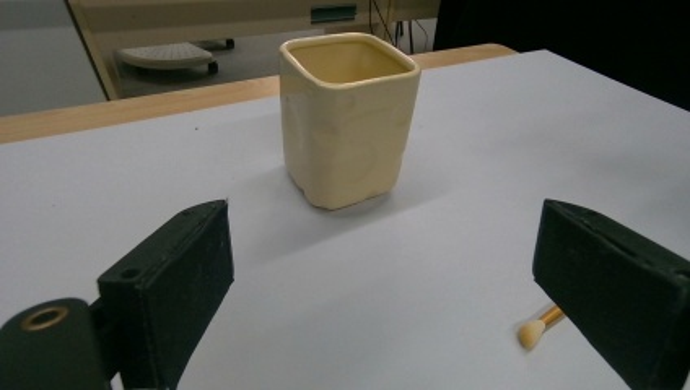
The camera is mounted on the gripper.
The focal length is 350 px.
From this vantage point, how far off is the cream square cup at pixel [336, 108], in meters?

0.215

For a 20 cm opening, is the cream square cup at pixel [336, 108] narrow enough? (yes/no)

yes

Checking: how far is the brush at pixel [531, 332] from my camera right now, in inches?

8.3

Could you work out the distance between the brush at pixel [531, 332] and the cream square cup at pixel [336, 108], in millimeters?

180

